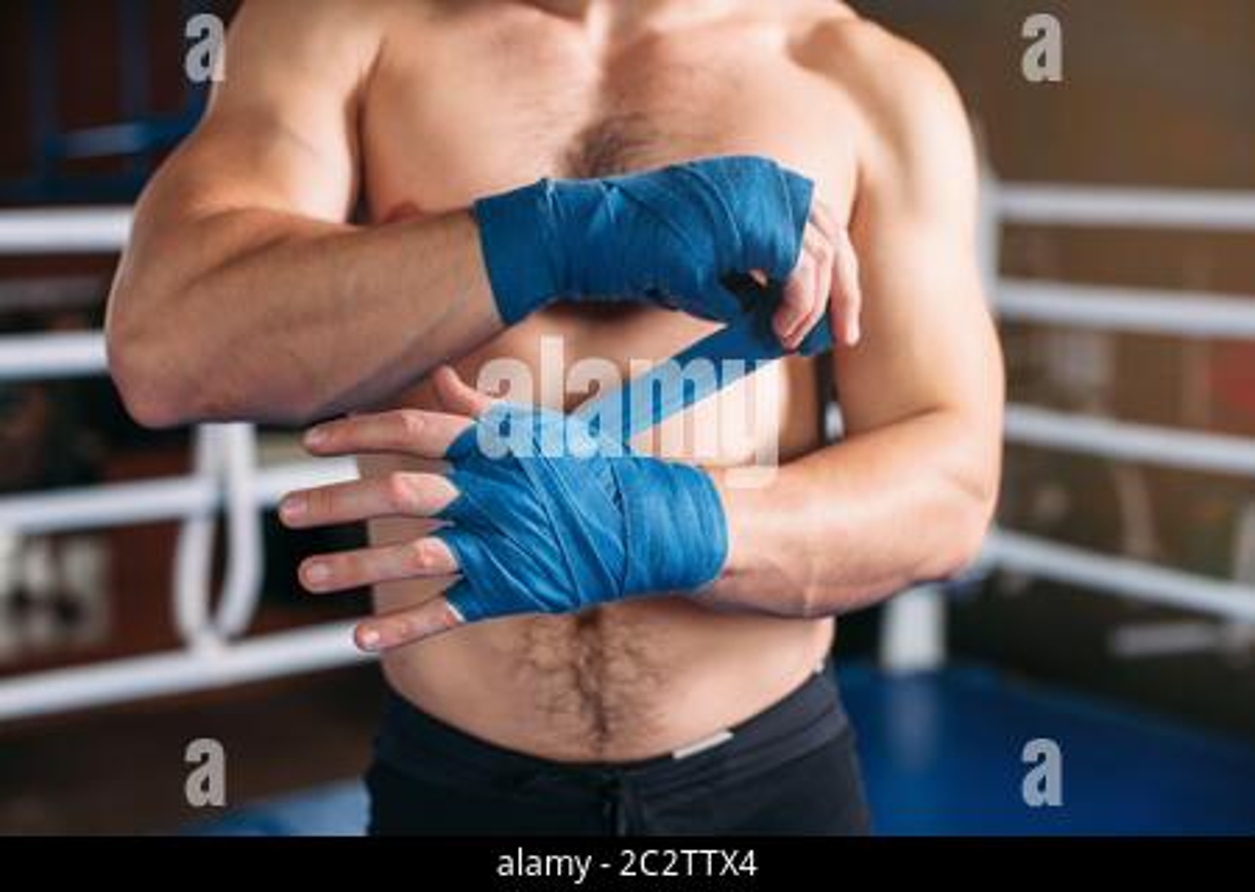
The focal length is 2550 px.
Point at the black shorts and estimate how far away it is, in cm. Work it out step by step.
Position in the image: (640, 793)
Edge pixels: (372, 787), (857, 770)
Apparent size = √((857 − 372)² + (787 − 770)²) = 485 px
Physical size ≈ 33.8 cm
Depth = focal length × physical size / apparent size = 2550 × 33.8 / 485 = 177.7 cm
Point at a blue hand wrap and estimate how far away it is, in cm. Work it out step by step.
Position in the image: (645, 235)
Edge pixels: (483, 255), (807, 216)
Apparent size = √((807 − 483)² + (255 − 216)²) = 326 px
Physical size ≈ 19.3 cm
Depth = focal length × physical size / apparent size = 2550 × 19.3 / 326 = 151.0 cm
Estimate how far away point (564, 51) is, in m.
1.775
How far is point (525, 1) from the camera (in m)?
1.788
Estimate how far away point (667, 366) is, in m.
1.683
